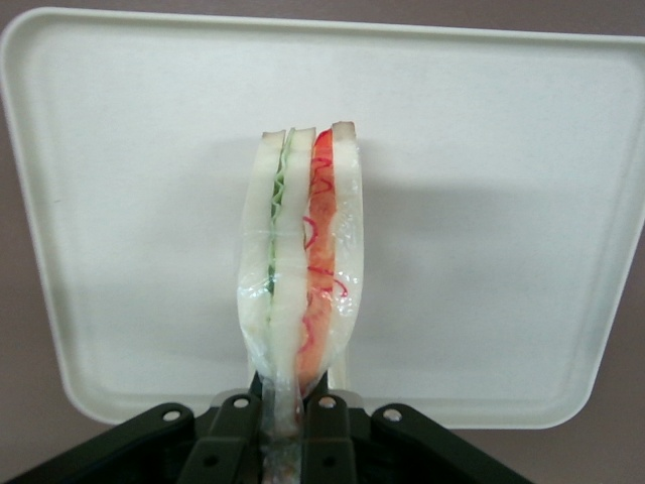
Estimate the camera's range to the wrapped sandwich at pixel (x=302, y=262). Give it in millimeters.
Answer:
The wrapped sandwich at pixel (x=302, y=262) sits about 135 millimeters away.
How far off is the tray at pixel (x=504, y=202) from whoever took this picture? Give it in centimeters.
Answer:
About 24.9 centimeters from the camera.
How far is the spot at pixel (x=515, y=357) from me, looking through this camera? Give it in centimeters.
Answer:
Somewhere near 28.6 centimeters.
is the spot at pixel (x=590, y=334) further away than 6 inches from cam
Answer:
yes
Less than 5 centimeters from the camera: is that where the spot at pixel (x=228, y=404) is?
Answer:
no
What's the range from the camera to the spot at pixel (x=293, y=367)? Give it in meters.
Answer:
I'd estimate 0.131 meters.
